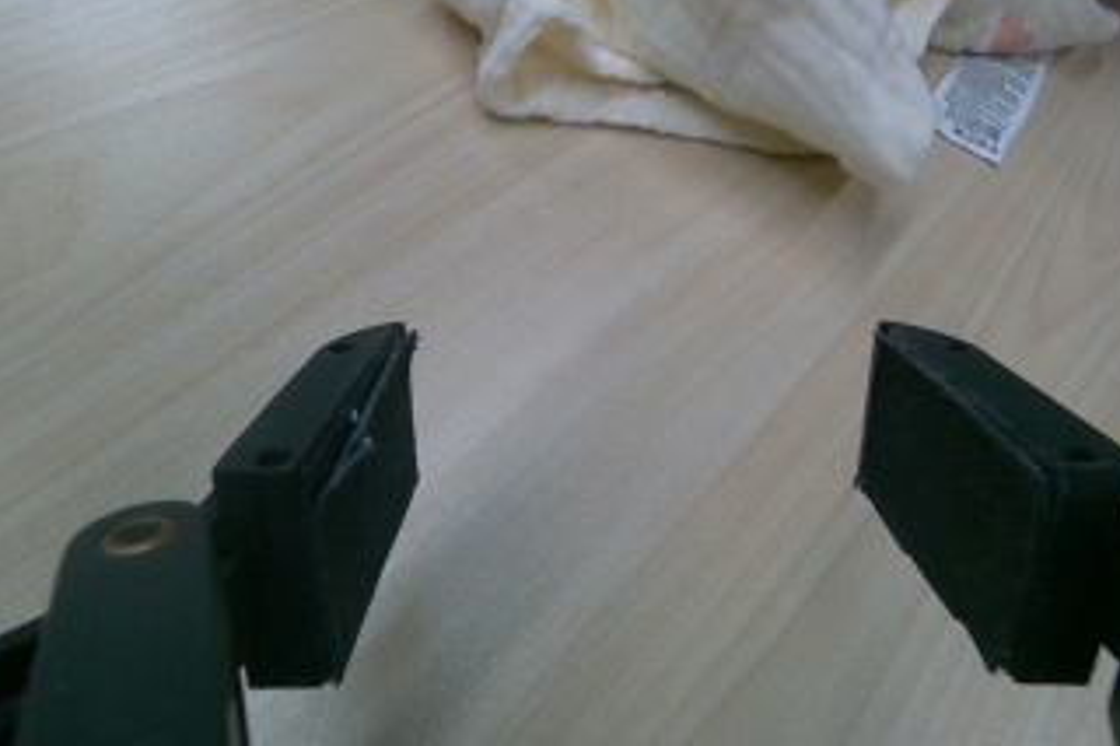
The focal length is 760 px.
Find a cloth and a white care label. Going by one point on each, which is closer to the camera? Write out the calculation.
Cloth: pixel (684, 19), depth ≈ 20.3 cm
White care label: pixel (985, 92), depth ≈ 24.7 cm
Compare the depths: 20.3 < 24.7
Closer to the camera: cloth
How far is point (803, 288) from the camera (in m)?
0.19
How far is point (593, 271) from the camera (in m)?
0.18
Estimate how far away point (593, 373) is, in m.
0.17
